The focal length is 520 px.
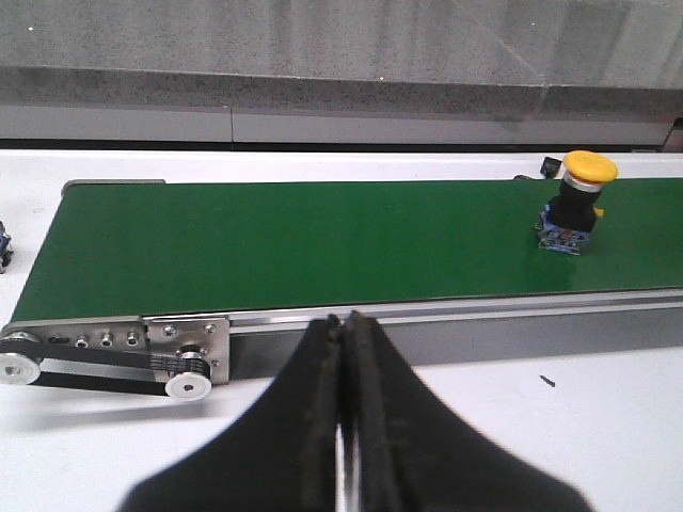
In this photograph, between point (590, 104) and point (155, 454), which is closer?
point (155, 454)

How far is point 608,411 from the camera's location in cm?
38.9

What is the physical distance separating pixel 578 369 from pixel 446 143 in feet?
1.15

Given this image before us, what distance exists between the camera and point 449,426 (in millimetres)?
71

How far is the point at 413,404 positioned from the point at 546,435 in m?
0.34

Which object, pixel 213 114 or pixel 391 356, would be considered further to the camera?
pixel 213 114

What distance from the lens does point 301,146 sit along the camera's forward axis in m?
0.65

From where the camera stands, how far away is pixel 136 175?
1.857ft

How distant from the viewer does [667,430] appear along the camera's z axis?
0.38 metres

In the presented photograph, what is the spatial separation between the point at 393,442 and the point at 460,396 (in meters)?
0.35

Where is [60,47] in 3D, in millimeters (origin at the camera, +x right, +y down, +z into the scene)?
(-307, -202, 575)

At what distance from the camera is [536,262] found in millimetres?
404

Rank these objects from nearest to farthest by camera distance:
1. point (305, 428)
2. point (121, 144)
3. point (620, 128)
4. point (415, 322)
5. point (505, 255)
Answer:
point (305, 428) → point (415, 322) → point (505, 255) → point (121, 144) → point (620, 128)

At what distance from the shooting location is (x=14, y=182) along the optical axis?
1.755ft

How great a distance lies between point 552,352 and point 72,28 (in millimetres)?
630

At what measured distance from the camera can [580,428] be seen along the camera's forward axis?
0.38m

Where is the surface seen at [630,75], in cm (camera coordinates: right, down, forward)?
(37.7, -20.6, 69.2)

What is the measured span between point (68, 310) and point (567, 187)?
0.35m

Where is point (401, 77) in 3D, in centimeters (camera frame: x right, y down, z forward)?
(6.9, -18.0, 60.9)

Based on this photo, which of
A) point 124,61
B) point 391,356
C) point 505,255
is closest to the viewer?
point 391,356

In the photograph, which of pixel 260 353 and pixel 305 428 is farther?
pixel 260 353

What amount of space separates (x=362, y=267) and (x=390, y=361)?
0.29 m

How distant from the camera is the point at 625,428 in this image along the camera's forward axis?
1.243ft
